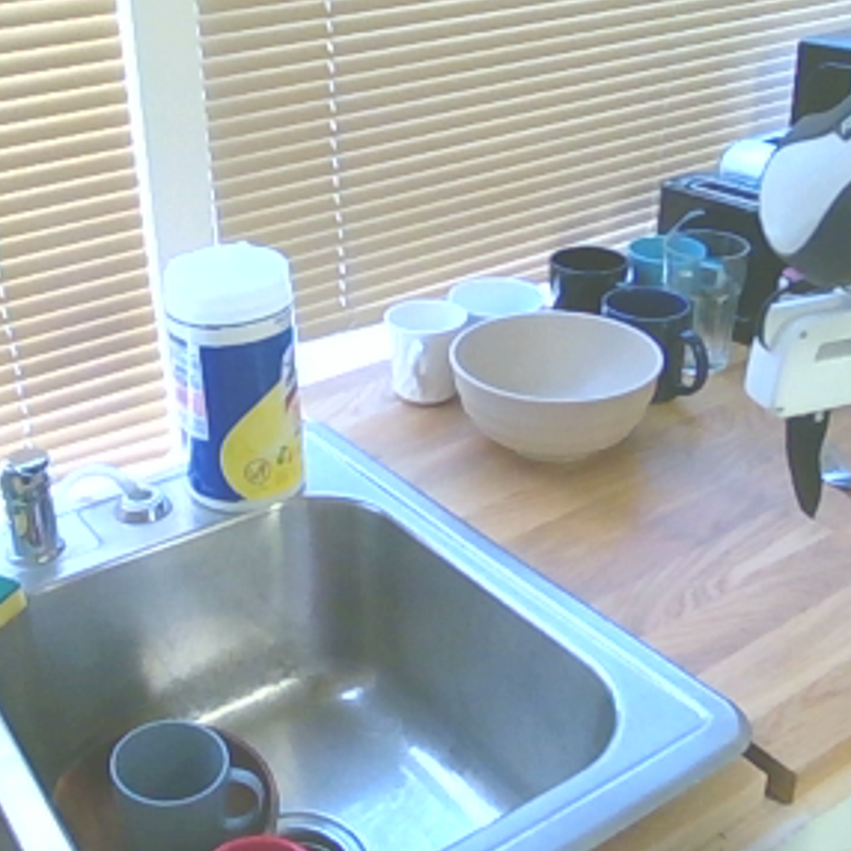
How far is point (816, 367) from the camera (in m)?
0.797
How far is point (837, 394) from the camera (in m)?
0.810
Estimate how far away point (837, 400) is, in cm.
81.3
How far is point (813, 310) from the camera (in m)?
0.786
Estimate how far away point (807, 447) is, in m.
0.832
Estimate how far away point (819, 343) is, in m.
0.793
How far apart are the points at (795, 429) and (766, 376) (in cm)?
7.0
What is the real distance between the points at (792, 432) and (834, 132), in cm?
28.7
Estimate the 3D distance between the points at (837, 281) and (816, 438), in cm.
19.9
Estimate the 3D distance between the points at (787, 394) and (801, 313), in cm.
5.7
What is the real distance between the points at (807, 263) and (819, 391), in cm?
17.1
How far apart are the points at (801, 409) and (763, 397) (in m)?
0.031
